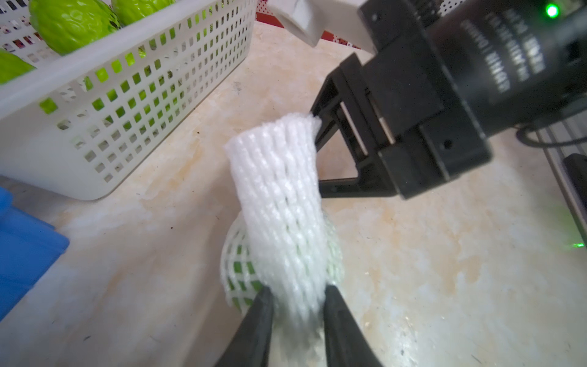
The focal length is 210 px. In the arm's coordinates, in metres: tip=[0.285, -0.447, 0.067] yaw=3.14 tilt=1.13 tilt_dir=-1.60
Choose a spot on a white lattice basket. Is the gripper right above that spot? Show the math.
White lattice basket: pixel (78, 136)
Spot straight below the gripper: (297, 297)
Error right in the picture ~ -0.134 m
Error up in the picture ~ 0.079 m
Picture right, in the arm's axes = (cos(yaw), sin(yaw)) = (cos(3.14), sin(3.14)) = (-1.000, 0.002)
Picture up, in the arm's axes = (-sin(yaw), cos(yaw)) = (-0.002, -1.000)
Move = error right * picture right + error up * picture up = -0.134 * (-1.000, 0.002) + 0.079 * (-0.002, -1.000) = (0.134, -0.079) m
Target = tip + move = (0.285, -0.447) + (0.134, -0.079) = (0.419, -0.526) m
Length of the move = sqrt(0.134**2 + (-0.079)**2) = 0.156 m
Lined up (within 0.02 m)? 0.156 >= 0.02, so no
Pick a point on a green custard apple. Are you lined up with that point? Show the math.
Green custard apple: pixel (70, 23)
Spot straight below the gripper: (297, 297)
Error right in the picture ~ -0.230 m
Error up in the picture ~ 0.228 m
Picture right, in the arm's axes = (cos(yaw), sin(yaw)) = (cos(3.14), sin(3.14)) = (-1.000, 0.002)
Picture up, in the arm's axes = (-sin(yaw), cos(yaw)) = (-0.002, -1.000)
Move = error right * picture right + error up * picture up = -0.230 * (-1.000, 0.002) + 0.228 * (-0.002, -1.000) = (0.230, -0.228) m
Target = tip + move = (0.285, -0.447) + (0.230, -0.228) = (0.515, -0.675) m
Length of the move = sqrt(0.230**2 + (-0.228)**2) = 0.324 m
Lined up (within 0.02 m)? 0.324 >= 0.02, so no
